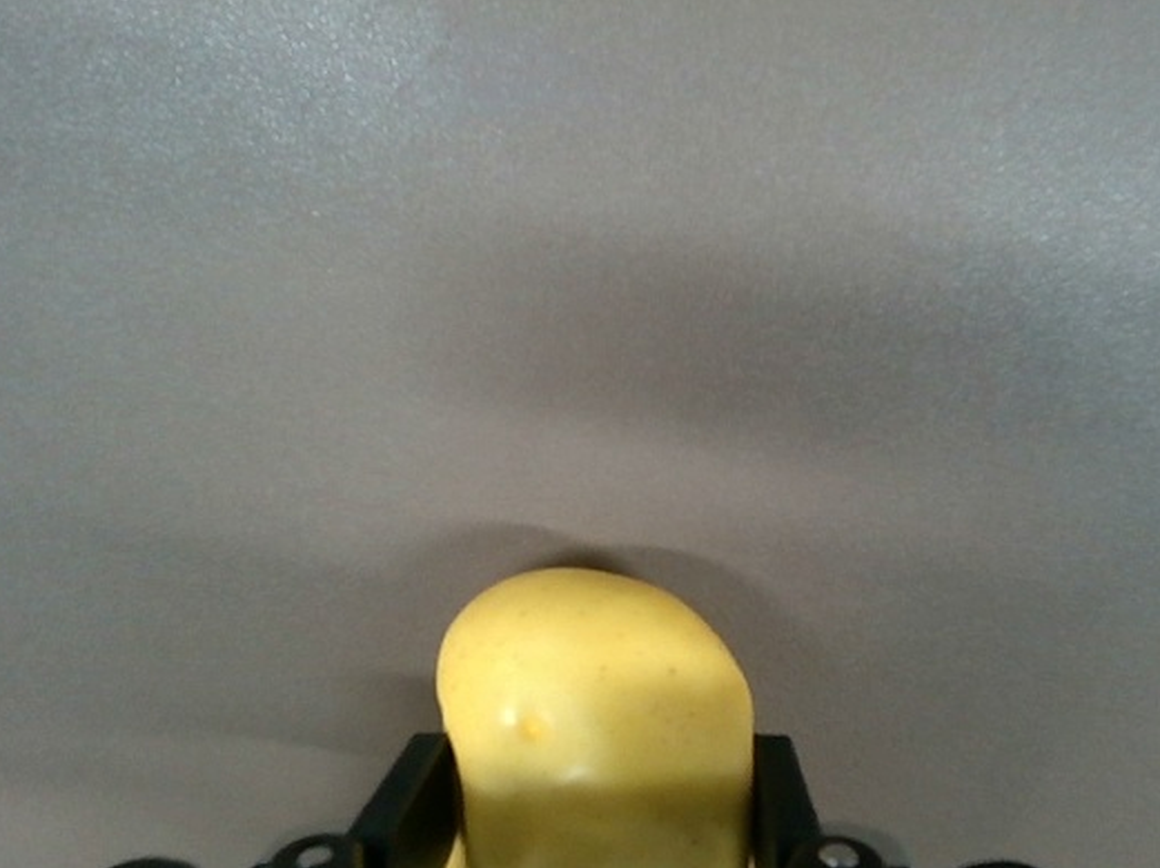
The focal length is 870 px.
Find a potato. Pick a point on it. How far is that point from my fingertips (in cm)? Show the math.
Where the fingertips would meet: at (600, 816), depth: about 16.4 cm
Potato: at (582, 704), depth: about 13.1 cm
Forward = object depth - fingertip depth = 13.1 - 16.4 = -3.3 cm
Right of the fingertips: about -0.1 cm
Down from the fingertips: about -3.0 cm
Total distance = sqrt(forward^2 + right^2 + down^2) = sqrt((-3.3)^2 + (-0.1)^2 + (-3.0)^2) = 4.5 cm
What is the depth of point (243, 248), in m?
0.134
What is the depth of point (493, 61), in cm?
12.7
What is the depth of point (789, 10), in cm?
12.6
